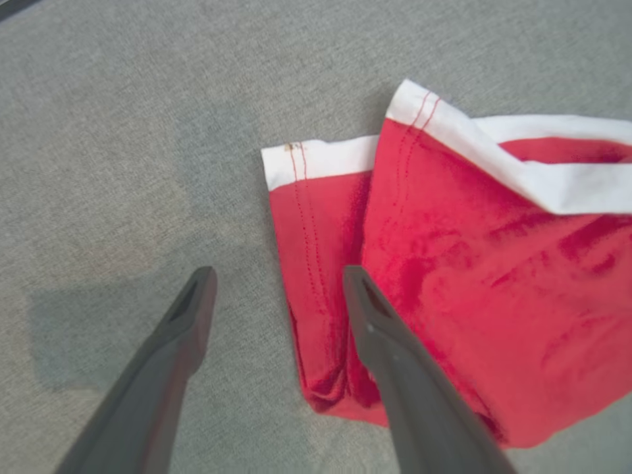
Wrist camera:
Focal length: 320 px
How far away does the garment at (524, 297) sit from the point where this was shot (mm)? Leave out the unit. 176
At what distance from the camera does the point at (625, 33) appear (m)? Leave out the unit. 0.229
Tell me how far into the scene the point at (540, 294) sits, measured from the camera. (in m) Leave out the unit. 0.178
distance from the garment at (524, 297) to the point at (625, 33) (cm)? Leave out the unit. 21.2
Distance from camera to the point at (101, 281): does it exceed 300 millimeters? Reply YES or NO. NO.
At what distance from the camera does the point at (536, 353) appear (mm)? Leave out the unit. 181
